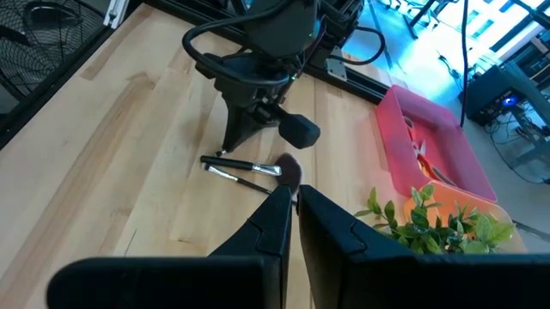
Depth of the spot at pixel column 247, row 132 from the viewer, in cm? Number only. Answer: 38.4
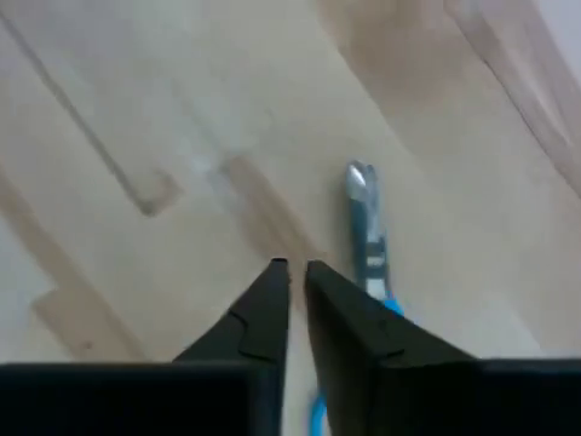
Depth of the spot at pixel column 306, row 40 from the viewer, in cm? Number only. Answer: 13.1
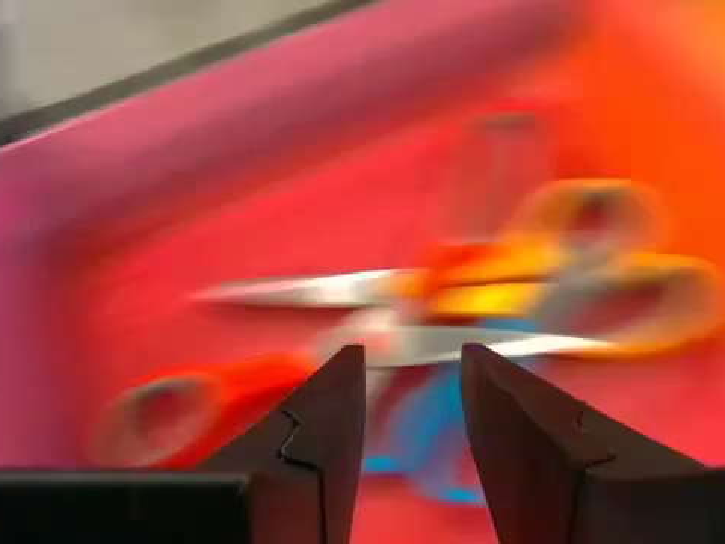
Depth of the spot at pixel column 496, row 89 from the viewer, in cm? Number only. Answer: 23.6
